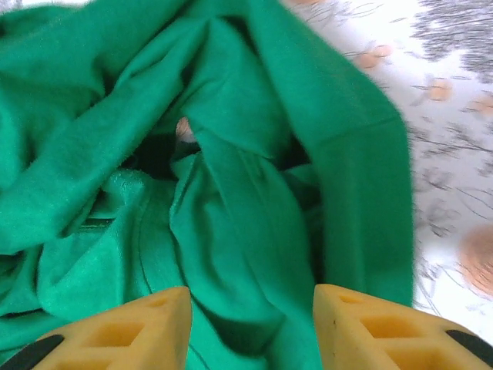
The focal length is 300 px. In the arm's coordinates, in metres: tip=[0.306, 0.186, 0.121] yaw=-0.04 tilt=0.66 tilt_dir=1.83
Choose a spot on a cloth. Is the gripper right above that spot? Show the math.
Cloth: at (112, 88)
Where the gripper would land: (276, 279)
Offset right in the image ≈ -0.098 m
Offset up in the image ≈ 0.113 m
Image right, in the arm's axes = (cos(yaw), sin(yaw)) = (cos(-0.04), sin(-0.04)) = (0.999, -0.040)
Image up, in the arm's axes = (-sin(yaw), cos(yaw)) = (0.040, 0.999)
Move = offset right × image right + offset up × image up = -0.098 × (0.999, -0.040) + 0.113 × (0.040, 0.999) = (-0.093, 0.117) m
Target = tip + move = (0.306, 0.186) + (-0.093, 0.117) = (0.213, 0.303) m
Distance to move = √((-0.093)² + 0.117²) = 0.149 m
Lined up (within 0.02 m)? 0.149 ≥ 0.02, so no
